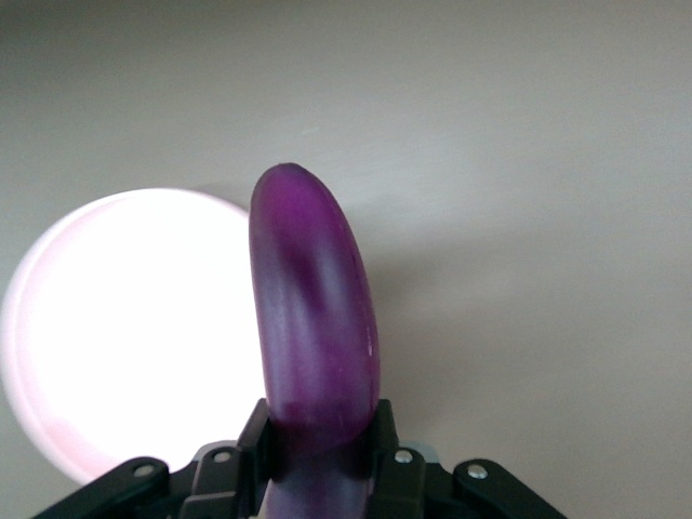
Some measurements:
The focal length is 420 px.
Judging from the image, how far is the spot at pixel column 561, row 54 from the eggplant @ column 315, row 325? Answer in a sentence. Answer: The spot at pixel column 561, row 54 and the eggplant @ column 315, row 325 are 254 mm apart.
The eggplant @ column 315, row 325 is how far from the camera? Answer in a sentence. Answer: The photo places the eggplant @ column 315, row 325 at a depth of 119 mm.
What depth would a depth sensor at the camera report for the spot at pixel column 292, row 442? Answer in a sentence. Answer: Looking through the camera, the spot at pixel column 292, row 442 is about 129 mm away.
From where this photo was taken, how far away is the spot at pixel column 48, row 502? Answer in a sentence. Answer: Relative to the camera, the spot at pixel column 48, row 502 sits at a depth of 293 mm.
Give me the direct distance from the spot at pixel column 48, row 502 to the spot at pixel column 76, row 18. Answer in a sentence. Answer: Measured point to point, the spot at pixel column 48, row 502 and the spot at pixel column 76, row 18 are 331 mm apart.
